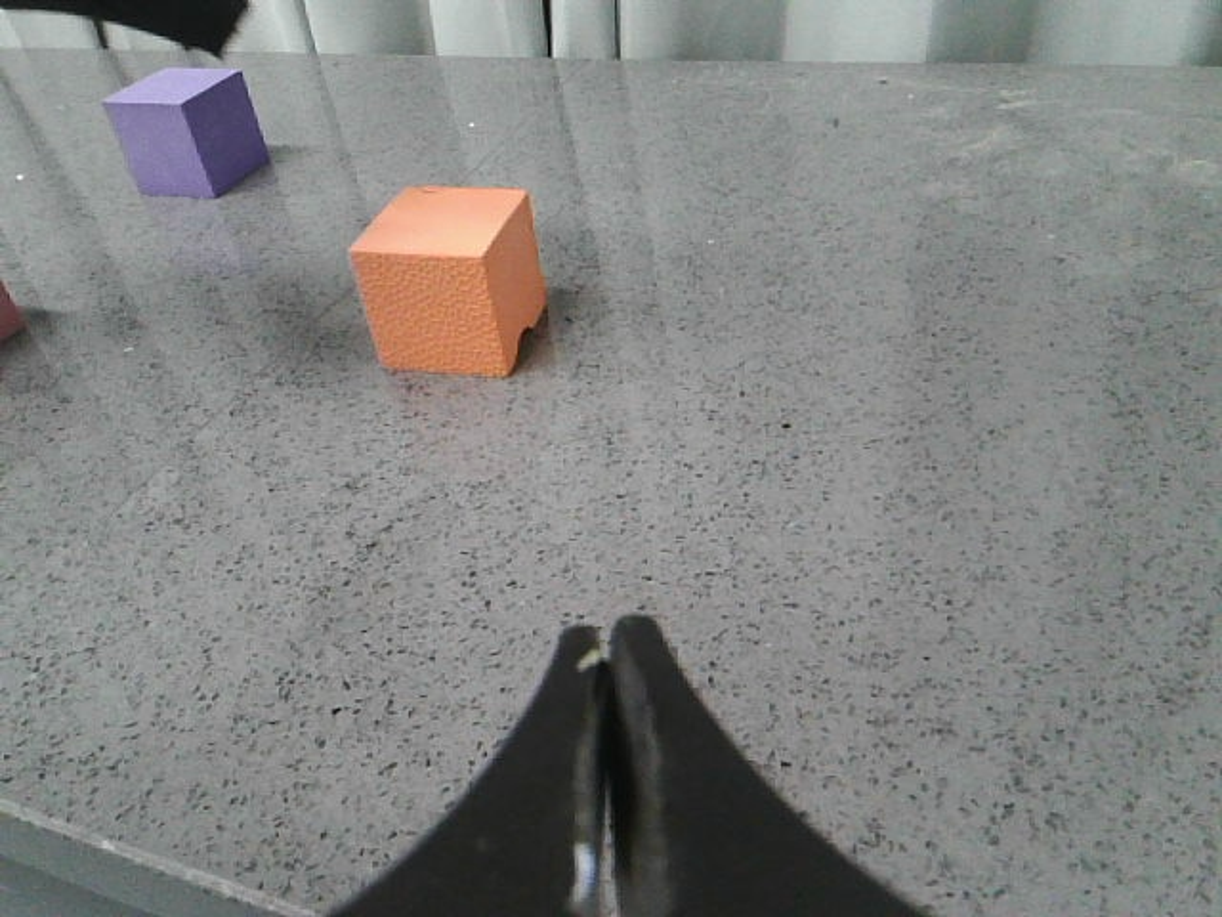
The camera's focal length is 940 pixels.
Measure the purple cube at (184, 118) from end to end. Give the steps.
Real size ≈ 9.1 cm
Endpoints: (164, 69), (216, 196)
Size in the image = √((216 − 164)² + (196 − 69)²) = 137 px
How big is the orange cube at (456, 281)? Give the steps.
Real size ≈ 8.7 cm
Endpoints: (358, 281), (543, 281)
Size in the image = 543 − 358 = 185 px
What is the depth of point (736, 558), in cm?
31.3
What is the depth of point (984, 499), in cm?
32.5
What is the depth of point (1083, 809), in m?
0.24
